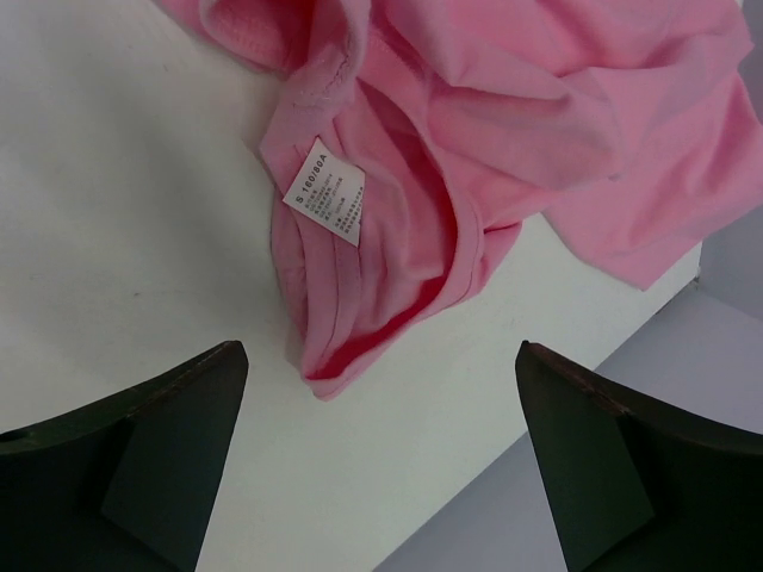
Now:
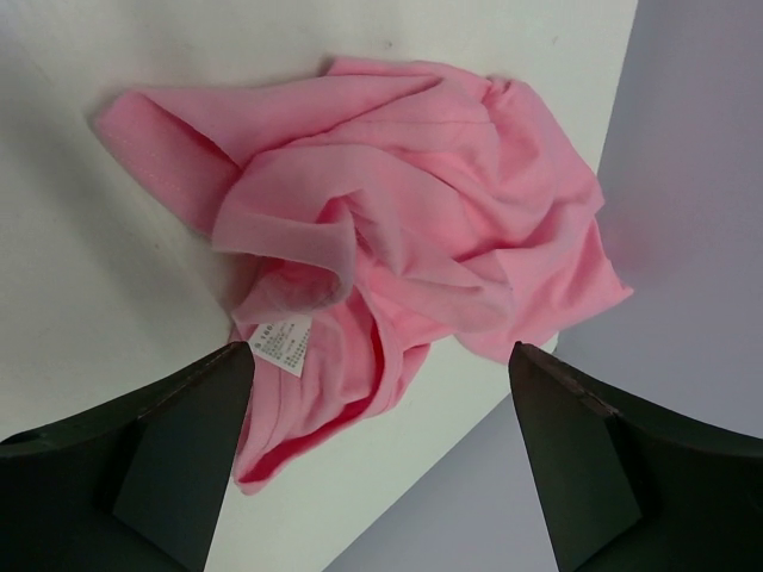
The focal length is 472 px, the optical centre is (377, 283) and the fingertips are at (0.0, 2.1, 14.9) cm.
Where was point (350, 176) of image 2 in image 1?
out of view
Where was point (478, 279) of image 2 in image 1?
[564, 85]
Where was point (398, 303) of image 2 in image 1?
[472, 159]
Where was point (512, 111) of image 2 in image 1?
out of view
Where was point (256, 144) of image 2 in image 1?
out of view
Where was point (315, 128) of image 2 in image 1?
out of view
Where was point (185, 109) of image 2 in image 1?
out of view
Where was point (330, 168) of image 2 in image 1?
out of view
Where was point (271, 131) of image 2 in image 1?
out of view
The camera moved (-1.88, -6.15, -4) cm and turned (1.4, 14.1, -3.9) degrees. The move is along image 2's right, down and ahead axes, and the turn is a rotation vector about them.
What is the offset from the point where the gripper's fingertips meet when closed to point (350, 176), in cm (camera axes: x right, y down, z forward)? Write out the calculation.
Same point in image 1: out of view, so can't triangulate
Estimated depth ≈ 16.1 cm
Right of the camera = (x - centre x) * depth / focal length = (350 - 377) * 16.1 / 472 = -0.9 cm
Down from the camera = (y - centre y) * depth / focal length = (176 - 283) * 16.1 / 472 = -3.6 cm
Offset = (right, down, depth) - fingertips = (-0.9, -3.6, 16.1) - (0.0, 2.1, 14.9) = (-0.9, -5.7, 1.2) cm
If I closed now, would that point be between the fingertips? no
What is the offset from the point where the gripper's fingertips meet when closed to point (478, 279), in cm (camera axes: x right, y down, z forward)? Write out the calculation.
Same point in image 1: (564, 85)
Lens distortion: small
With the camera's turn undone = (564, 85) rotated by (-1.4, -14.1, 3.9) degrees = (450, 119)
Shift in y = 119 - 279 = -160 px
Pixels from centre = 119 - 283 = -164 px
Depth = (focal length * move down - pixels from centre * move ahead) / shift = (472 * (-6.15) - (-164) * (-4)) / (-160) = (-2902.8 - 656) / (-160) = -3558.8 / (-160) = 22.2 cm
Right of the camera = (x - centre x) * depth / focal length = (478 - 377) * 22.2 / 472 = 4.8 cm
Down from the camera = (y - centre y) * depth / focal length = (279 - 283) * 22.2 / 472 = -0.2 cm
Offset = (right, down, depth) - fingertips = (4.8, -0.2, 22.2) - (0.0, 2.1, 14.9) = (4.8, -2.3, 7.3) cm
If I closed now, would that point be between the fingertips? no
